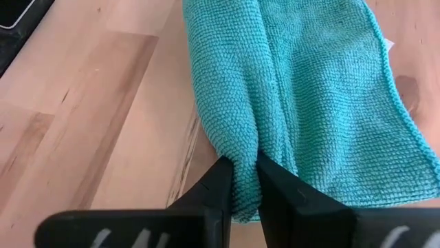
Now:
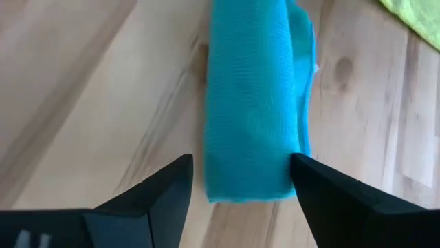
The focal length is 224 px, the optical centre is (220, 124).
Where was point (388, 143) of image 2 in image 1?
out of view
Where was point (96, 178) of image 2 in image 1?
out of view
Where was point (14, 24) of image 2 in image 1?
out of view
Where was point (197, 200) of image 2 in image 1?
out of view
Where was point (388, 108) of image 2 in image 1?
out of view
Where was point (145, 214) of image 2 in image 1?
on the gripper
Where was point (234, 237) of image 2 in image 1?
out of view
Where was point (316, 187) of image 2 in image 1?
on the gripper
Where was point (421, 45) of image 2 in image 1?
out of view
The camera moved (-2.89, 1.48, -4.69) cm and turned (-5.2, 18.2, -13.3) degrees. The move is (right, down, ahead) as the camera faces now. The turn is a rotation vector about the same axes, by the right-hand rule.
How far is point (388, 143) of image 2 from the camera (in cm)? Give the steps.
In image 1: out of view, so can't triangulate
Estimated depth ≈ 18.1 cm
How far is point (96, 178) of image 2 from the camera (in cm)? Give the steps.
In image 1: out of view, so can't triangulate
Estimated depth ≈ 11.1 cm
